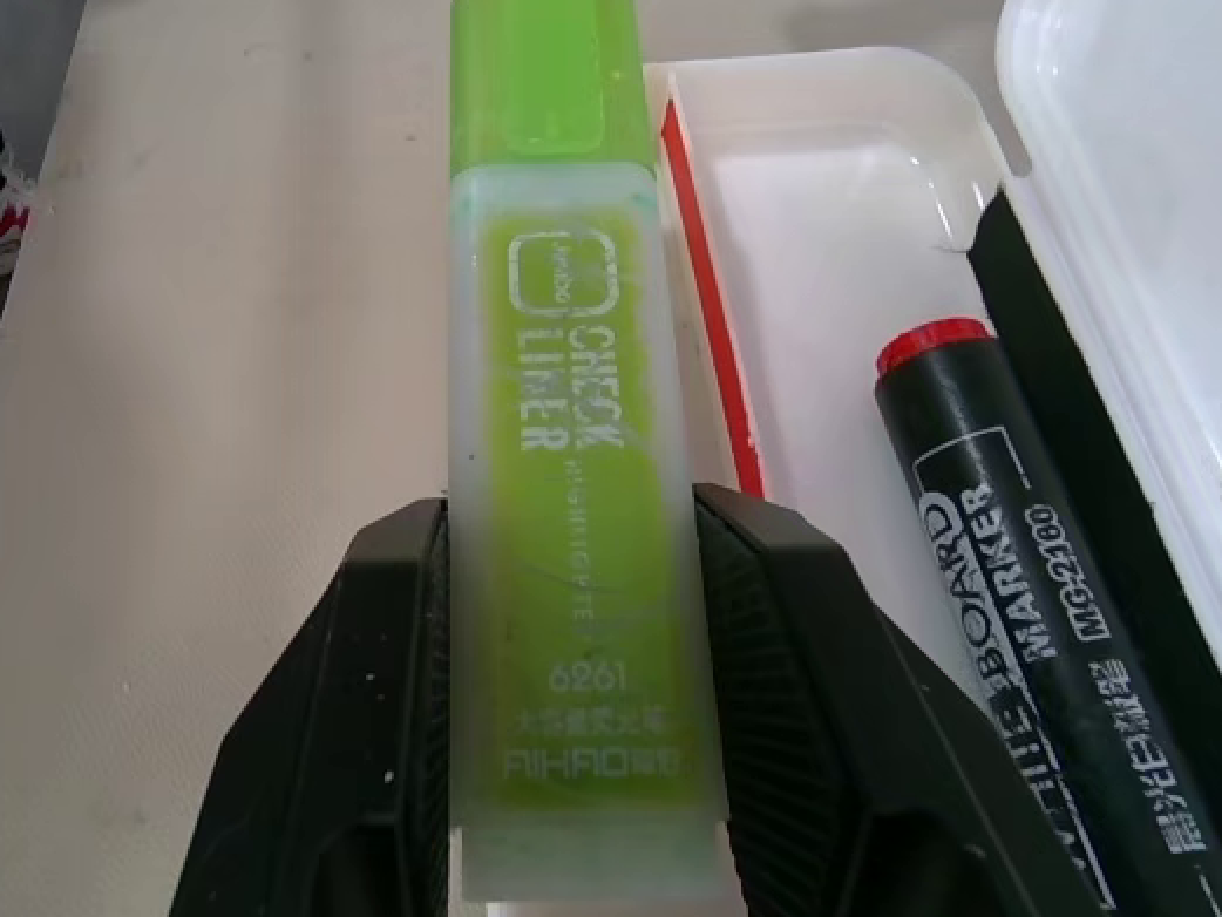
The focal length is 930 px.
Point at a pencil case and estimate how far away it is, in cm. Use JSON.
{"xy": [824, 184], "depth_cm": 16.5}
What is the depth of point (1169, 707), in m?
0.114
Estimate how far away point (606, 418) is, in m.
0.091
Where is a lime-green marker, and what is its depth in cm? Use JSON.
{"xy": [564, 465], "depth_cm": 8.9}
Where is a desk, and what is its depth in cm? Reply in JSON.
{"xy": [226, 348], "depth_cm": 16.7}
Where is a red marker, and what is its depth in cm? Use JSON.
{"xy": [1037, 561], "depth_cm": 11.8}
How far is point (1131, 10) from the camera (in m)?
0.136
